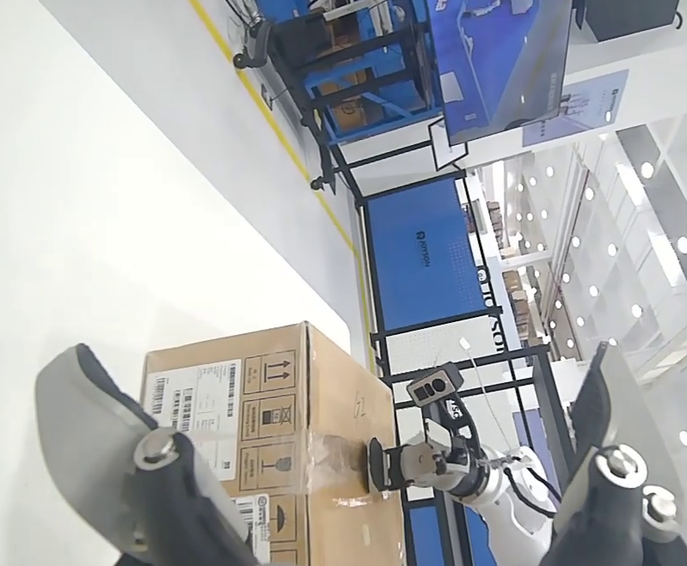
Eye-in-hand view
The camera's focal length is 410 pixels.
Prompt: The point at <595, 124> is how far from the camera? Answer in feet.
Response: 11.8 feet

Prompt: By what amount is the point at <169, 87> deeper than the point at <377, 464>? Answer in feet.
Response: 4.3 feet

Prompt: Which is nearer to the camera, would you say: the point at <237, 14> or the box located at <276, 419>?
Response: the box located at <276, 419>

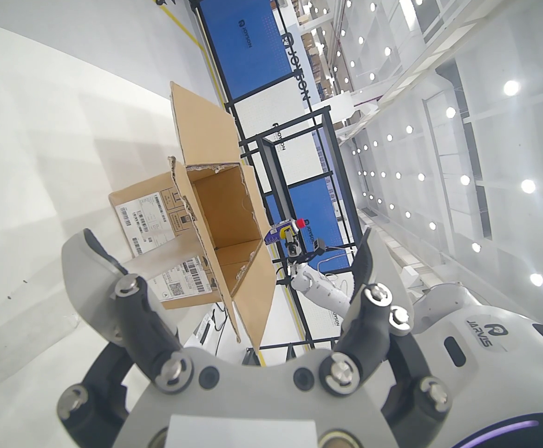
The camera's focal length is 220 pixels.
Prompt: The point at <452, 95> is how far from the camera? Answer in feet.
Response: 12.4 feet

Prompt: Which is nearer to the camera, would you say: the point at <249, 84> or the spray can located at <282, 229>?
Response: the spray can located at <282, 229>

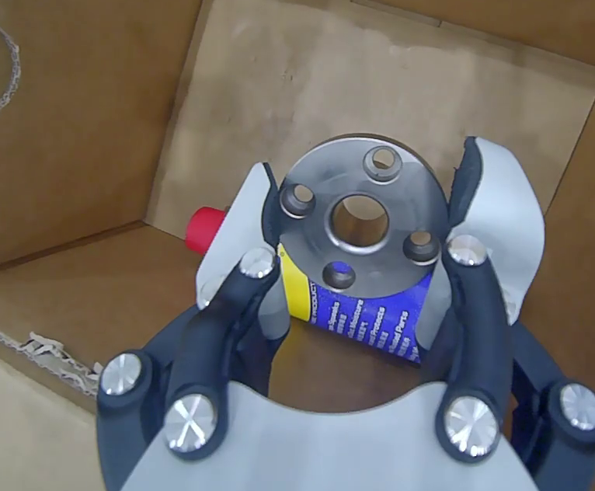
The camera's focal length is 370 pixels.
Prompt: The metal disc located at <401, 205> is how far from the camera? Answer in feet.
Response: 0.4 feet

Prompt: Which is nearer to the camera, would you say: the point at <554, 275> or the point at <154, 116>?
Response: the point at <554, 275>

